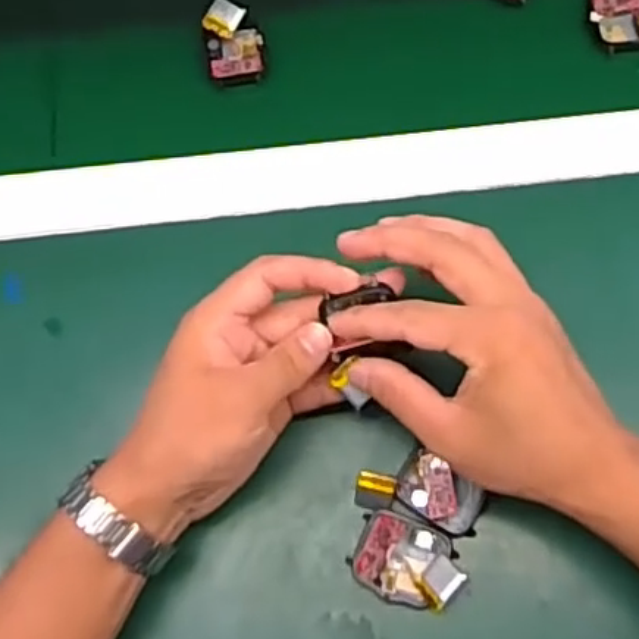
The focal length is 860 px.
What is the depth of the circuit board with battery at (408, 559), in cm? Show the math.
Opposite edges: (358, 539), (464, 585)
True span ~ 5.6 cm
Span in the image = sqrt((464 - 358)**2 + (585 - 539)**2) = 116 px
Distance from the camera = focal length * true span / span in the image = 860 * 5.6 / 116 = 41.5 cm
